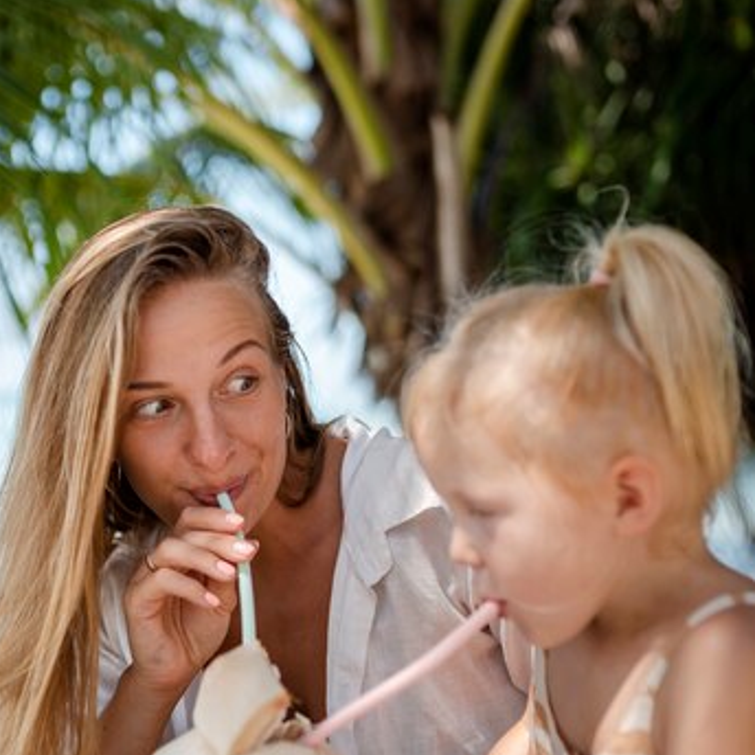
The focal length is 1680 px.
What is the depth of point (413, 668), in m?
1.125
